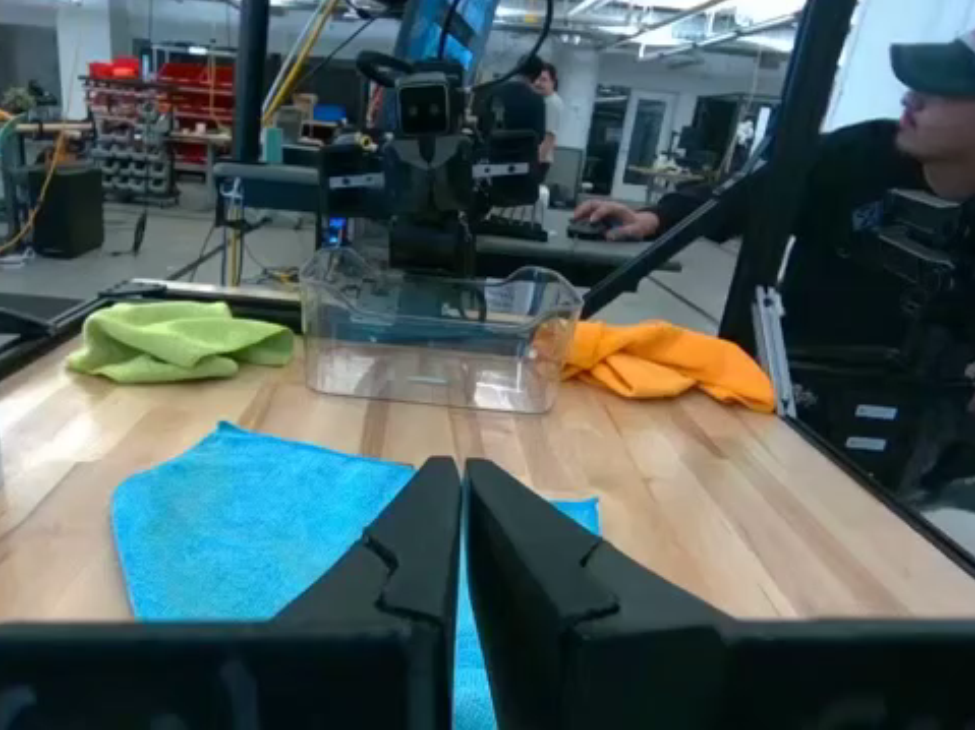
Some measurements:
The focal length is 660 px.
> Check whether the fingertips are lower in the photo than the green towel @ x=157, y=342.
yes
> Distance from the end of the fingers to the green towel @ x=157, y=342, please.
about 43.0 cm
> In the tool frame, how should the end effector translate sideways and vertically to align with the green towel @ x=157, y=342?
19.3 cm to the left, 9.3 cm down
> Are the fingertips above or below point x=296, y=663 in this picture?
above
